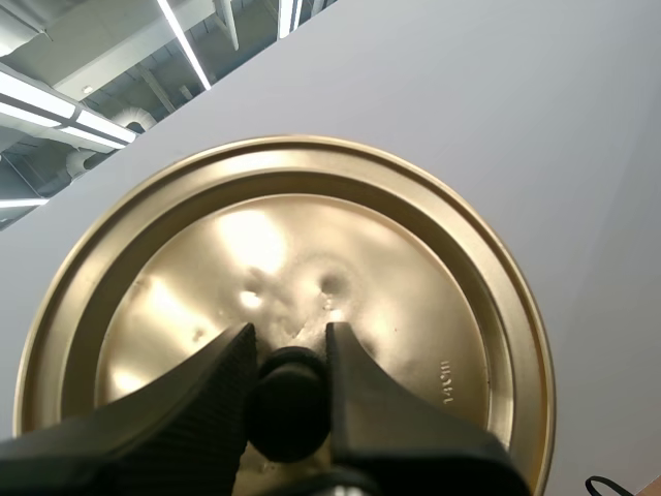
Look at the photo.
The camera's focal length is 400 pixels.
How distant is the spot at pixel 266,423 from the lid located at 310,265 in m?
0.07 meters
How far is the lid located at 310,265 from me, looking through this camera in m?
0.16 meters
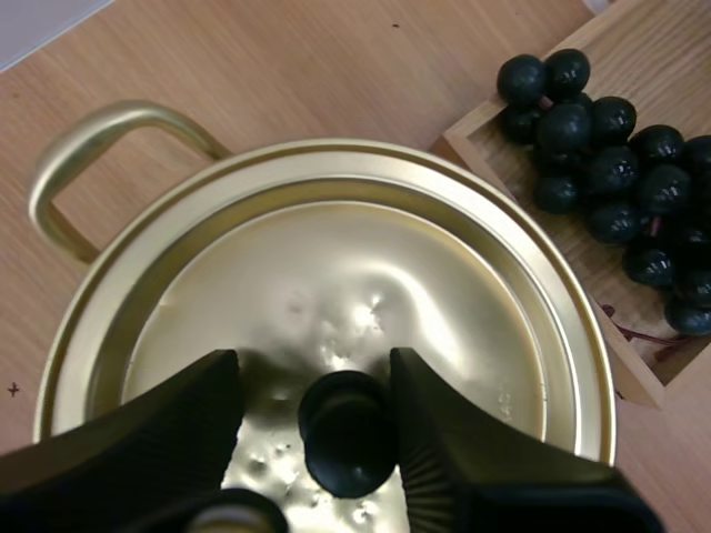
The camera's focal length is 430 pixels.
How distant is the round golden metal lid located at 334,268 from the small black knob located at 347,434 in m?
0.05 meters
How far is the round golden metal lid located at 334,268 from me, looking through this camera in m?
0.13 meters
